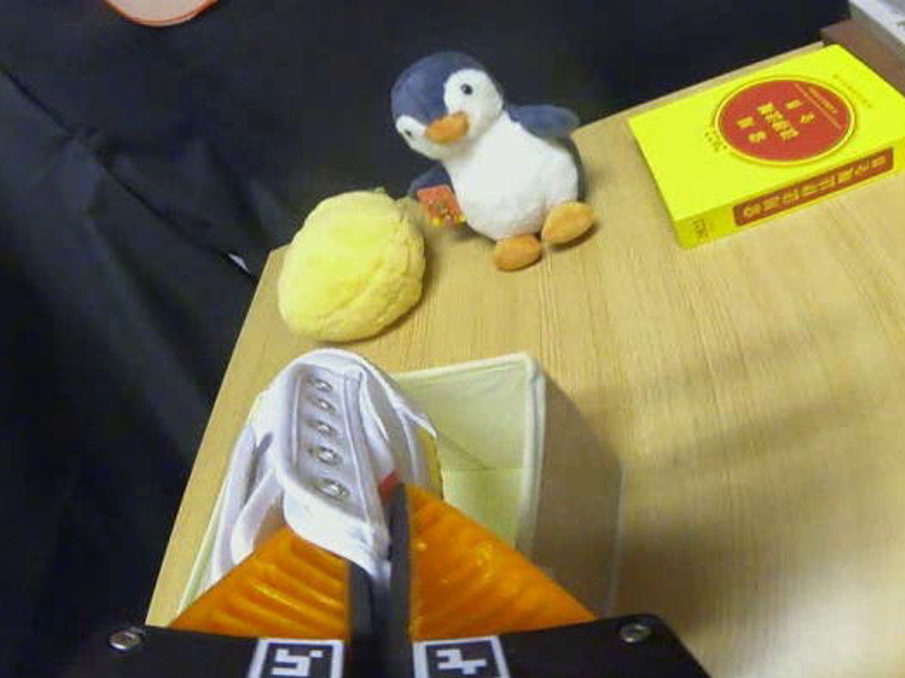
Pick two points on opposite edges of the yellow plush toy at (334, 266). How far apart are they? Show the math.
Physical size ≈ 13.7 cm
Opposite edges: (282, 266), (424, 266)
Size in pixels = 424 - 282 = 142 px
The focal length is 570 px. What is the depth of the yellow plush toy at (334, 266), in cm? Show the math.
Distance = focal length · physical size / size in pixels = 570 · 13.7 / 142 = 55.0 cm
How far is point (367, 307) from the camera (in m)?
0.535
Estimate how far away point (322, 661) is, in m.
0.063
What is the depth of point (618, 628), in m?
0.064
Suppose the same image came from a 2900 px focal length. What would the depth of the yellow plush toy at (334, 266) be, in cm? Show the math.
Distance = focal length · physical size / size in pixels = 2900 · 13.7 / 142 = 279.8 cm
